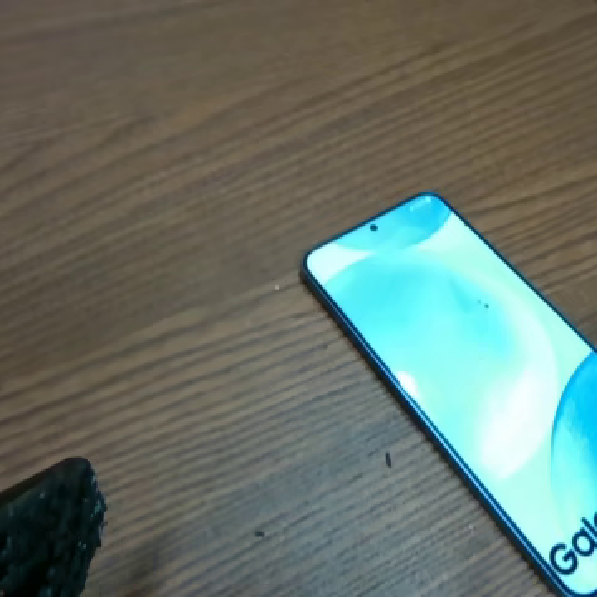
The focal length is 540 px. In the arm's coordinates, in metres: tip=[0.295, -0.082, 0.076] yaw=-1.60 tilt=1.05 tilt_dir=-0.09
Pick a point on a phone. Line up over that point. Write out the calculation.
Phone: pixel (524, 405)
Where the gripper would land: (336, 562)
Offset right in the picture ≈ 0.066 m
Offset up in the picture ≈ 0.052 m
Picture right, in the arm's axes = (cos(yaw), sin(yaw)) = (cos(-1.60), sin(-1.60)) = (-0.029, -1.000)
Picture up, in the arm's axes = (-sin(yaw), cos(yaw)) = (1.000, -0.029)
Move = offset right × picture right + offset up × picture up = 0.066 × (-0.029, -1.000) + 0.052 × (1.000, -0.029) = (0.050, -0.068) m
Target = tip + move = (0.295, -0.082) + (0.050, -0.068) = (0.345, -0.150) m
Length of the move = √(0.050² + (-0.068)²) = 0.084 m
Lined up before the move (within 0.02 m)? 0.084 ≥ 0.02, so no
